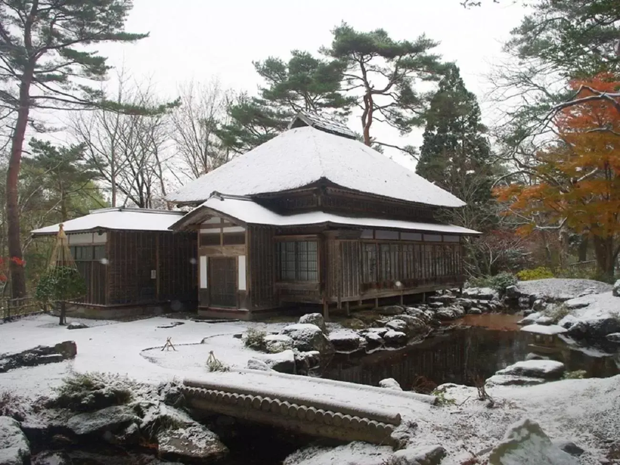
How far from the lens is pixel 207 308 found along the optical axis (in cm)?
1477

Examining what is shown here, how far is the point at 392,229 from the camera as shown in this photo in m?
16.0

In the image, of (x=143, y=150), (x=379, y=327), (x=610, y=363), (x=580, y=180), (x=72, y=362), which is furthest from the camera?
(x=143, y=150)

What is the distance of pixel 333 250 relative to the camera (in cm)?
1397

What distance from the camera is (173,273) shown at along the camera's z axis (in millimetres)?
16438

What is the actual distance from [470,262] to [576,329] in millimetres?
13939

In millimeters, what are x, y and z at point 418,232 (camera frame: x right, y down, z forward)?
(4094, 0, 17922)

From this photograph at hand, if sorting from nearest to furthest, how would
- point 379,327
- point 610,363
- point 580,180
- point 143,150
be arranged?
1. point 610,363
2. point 379,327
3. point 580,180
4. point 143,150

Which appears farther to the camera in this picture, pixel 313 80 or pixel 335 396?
pixel 313 80

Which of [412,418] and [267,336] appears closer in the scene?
[412,418]

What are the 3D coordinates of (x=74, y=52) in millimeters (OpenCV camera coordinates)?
(-7798, -5957, 15805)

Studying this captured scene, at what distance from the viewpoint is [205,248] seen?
14820mm

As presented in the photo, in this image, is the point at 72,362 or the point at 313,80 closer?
the point at 72,362

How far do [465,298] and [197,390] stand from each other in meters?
15.6

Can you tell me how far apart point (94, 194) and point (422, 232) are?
22.6m

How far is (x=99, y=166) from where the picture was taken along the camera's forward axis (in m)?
25.4

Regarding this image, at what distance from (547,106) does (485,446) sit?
7.85 metres

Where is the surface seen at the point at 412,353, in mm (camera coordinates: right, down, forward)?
(2605, 3085, 12148)

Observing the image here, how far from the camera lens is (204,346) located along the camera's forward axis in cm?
1031

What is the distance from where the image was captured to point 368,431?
5.70 meters

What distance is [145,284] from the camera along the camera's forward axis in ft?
51.2

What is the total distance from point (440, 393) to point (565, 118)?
14.5 metres

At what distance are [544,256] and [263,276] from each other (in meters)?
20.0
